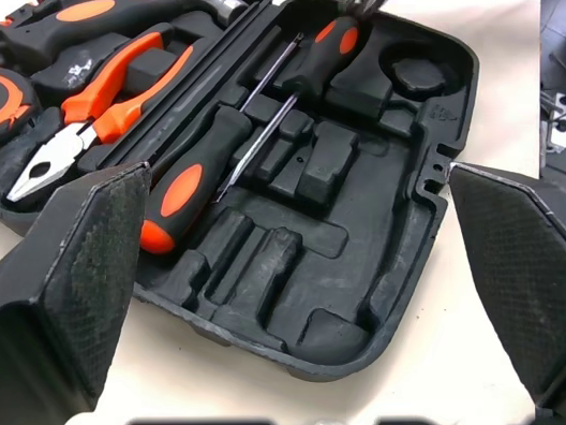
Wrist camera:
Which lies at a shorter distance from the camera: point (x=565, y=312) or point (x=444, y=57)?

point (x=565, y=312)

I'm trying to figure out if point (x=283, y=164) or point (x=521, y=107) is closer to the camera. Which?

point (x=283, y=164)

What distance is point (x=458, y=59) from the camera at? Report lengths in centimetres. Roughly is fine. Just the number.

26

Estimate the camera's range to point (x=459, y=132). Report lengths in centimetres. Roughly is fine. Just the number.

23

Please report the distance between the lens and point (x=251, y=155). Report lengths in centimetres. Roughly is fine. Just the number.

22

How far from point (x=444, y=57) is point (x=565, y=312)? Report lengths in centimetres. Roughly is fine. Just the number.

24

